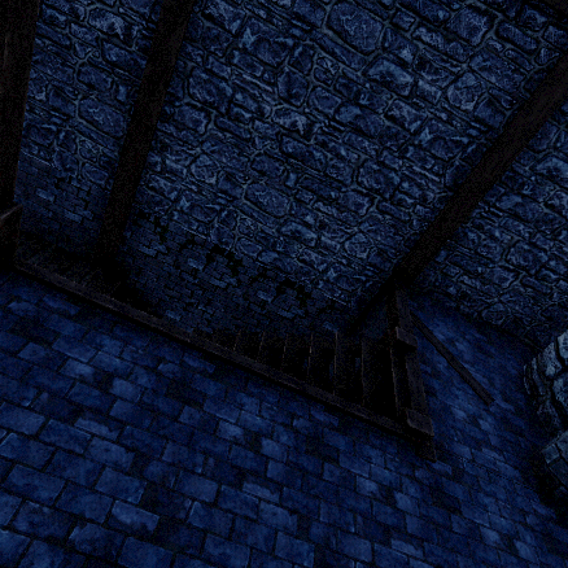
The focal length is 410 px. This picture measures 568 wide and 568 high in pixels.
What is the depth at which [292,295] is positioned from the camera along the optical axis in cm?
828

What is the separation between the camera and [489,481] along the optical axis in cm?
516

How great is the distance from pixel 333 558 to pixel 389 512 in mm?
810

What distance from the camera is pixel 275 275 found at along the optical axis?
806cm

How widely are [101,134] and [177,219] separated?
74.1 inches

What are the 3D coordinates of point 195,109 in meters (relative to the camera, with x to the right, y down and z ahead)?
(-1.40, -2.78, 6.36)

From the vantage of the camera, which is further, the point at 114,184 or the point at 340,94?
the point at 114,184

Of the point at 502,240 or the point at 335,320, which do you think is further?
the point at 335,320

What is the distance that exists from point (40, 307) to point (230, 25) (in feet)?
14.5

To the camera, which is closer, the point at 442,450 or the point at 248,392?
the point at 248,392

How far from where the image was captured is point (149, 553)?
3.23 metres

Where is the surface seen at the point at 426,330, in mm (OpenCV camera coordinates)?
(2369, 728, 6932)

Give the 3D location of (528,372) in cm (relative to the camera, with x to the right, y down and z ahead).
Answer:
(421, 149, 717)

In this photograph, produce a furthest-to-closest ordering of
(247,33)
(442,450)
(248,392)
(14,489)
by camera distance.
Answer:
(247,33)
(442,450)
(248,392)
(14,489)

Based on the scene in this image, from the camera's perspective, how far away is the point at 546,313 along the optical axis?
769cm

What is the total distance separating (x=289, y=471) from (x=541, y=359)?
5217mm

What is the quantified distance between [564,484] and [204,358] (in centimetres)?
471

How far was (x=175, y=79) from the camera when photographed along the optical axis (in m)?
6.13

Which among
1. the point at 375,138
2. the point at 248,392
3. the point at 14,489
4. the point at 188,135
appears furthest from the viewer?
the point at 188,135

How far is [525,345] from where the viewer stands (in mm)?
8142

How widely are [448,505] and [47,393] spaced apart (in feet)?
13.5

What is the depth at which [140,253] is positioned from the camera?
8.20 meters

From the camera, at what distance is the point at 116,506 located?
3.33 meters
